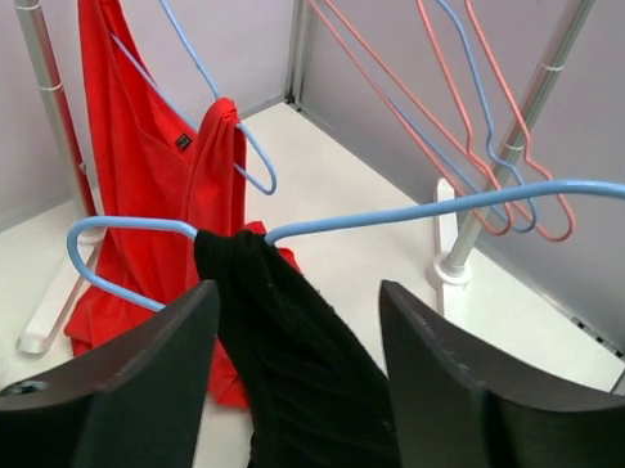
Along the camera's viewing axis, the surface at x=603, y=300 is 73.6 cm out.
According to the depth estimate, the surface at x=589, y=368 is 67.4 cm from the camera.
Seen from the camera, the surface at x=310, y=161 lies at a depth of 86.7 cm.
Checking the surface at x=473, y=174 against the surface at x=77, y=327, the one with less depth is the surface at x=77, y=327.
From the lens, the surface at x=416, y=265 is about 74.8 cm away.
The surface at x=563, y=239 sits 72.8 cm from the camera.
